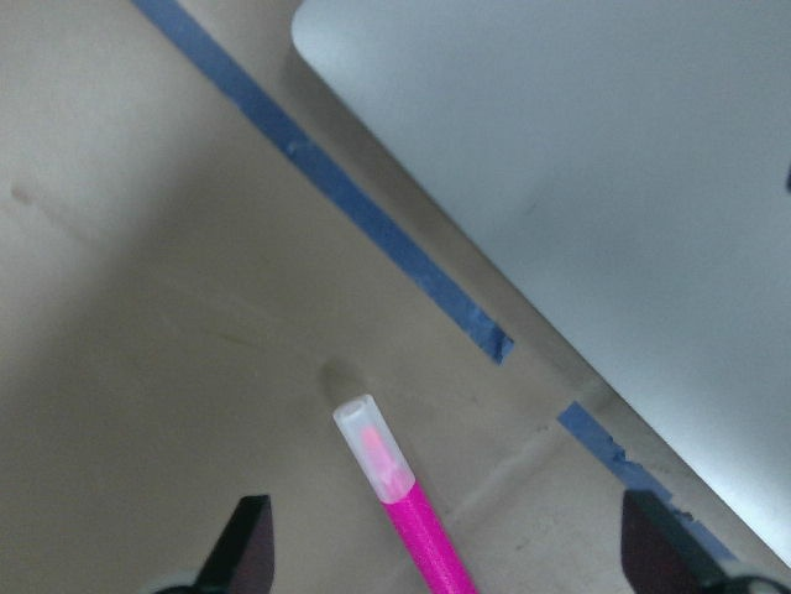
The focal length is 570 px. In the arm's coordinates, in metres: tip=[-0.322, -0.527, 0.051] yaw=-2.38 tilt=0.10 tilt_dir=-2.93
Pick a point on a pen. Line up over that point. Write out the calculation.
Pen: pixel (403, 500)
Spot straight below the gripper: (420, 431)
Offset right in the image ≈ -0.007 m
Offset up in the image ≈ -0.021 m
Image right, in the arm's axes = (cos(yaw), sin(yaw)) = (cos(-2.38), sin(-2.38)) = (-0.724, -0.690)
Image up, in the arm's axes = (-sin(yaw), cos(yaw)) = (0.690, -0.724)
Move = offset right × image right + offset up × image up = -0.007 × (-0.724, -0.690) + (-0.021) × (0.690, -0.724) = (-0.009, 0.020) m
New position = tip + move = (-0.322, -0.527) + (-0.009, 0.020) = (-0.331, -0.507) m
Distance to move = √((-0.009)² + 0.020²) = 0.022 m
Already lined up (within 0.02 m)? 0.022 ≥ 0.02, so no
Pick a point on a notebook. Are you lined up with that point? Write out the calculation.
Notebook: pixel (619, 187)
Spot straight below the gripper: (420, 431)
Offset right in the image ≈ 0.067 m
Offset up in the image ≈ 0.087 m
Image right, in the arm's axes = (cos(yaw), sin(yaw)) = (cos(-2.38), sin(-2.38)) = (-0.724, -0.690)
Image up, in the arm's axes = (-sin(yaw), cos(yaw)) = (0.690, -0.724)
Move = offset right × image right + offset up × image up = 0.067 × (-0.724, -0.690) + 0.087 × (0.690, -0.724) = (0.012, -0.109) m
New position = tip + move = (-0.322, -0.527) + (0.012, -0.109) = (-0.310, -0.636) m
Distance to move = √(0.012² + (-0.109)²) = 0.110 m
Lined up (within 0.02 m)? 0.110 ≥ 0.02, so no
